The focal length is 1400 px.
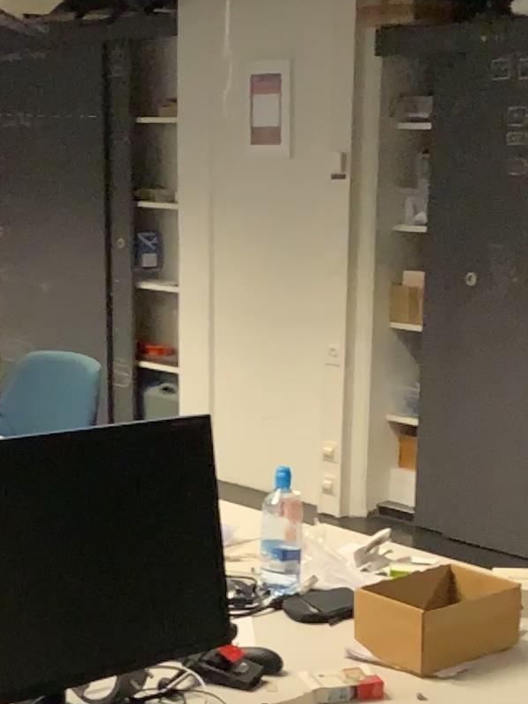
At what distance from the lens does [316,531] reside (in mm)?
2735

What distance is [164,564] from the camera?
1975 millimetres

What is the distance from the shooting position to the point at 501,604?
2283 mm

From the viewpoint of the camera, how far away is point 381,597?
228 cm
